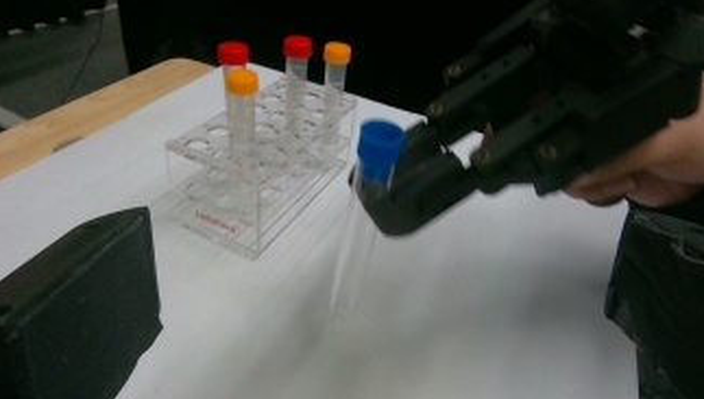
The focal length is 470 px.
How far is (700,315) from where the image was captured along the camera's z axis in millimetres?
69

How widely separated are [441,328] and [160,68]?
517 mm

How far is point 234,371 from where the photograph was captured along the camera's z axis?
0.909ft

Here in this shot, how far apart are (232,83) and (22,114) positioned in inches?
64.86

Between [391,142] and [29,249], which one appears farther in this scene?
[29,249]

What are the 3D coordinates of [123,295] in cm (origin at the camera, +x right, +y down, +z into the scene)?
(-3.7, 1.6, 7.5)

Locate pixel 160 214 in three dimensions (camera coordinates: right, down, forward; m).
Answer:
(-0.155, 0.012, 0.377)

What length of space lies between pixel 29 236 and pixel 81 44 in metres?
2.115

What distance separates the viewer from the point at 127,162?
428mm

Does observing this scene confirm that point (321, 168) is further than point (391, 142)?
Yes

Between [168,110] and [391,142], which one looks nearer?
[391,142]

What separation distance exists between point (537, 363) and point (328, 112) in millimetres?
247

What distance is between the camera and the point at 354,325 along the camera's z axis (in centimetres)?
31.6

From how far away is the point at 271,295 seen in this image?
0.327m

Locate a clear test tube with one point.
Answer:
[356, 243]

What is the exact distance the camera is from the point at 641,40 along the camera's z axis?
17.2 cm

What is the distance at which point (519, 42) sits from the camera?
0.210 m

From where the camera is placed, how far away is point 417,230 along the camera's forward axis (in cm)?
19.3
